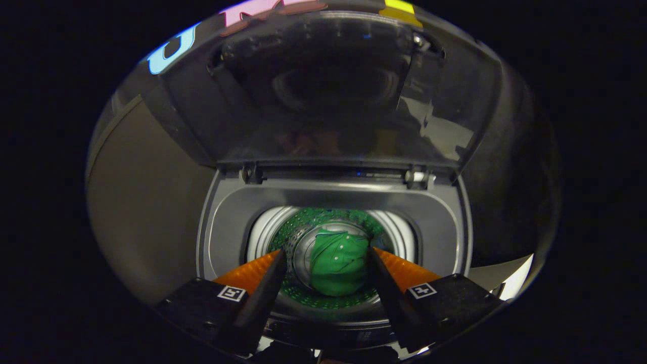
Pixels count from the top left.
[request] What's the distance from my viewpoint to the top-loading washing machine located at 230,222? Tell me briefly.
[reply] Approximately 0.212 m.
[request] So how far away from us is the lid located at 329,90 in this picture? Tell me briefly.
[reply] Close to 0.118 m.
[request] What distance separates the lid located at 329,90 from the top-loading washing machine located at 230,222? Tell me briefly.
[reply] About 0.231 m, straight-line.
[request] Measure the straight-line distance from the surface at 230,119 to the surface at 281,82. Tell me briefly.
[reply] My estimate is 0.075 m.
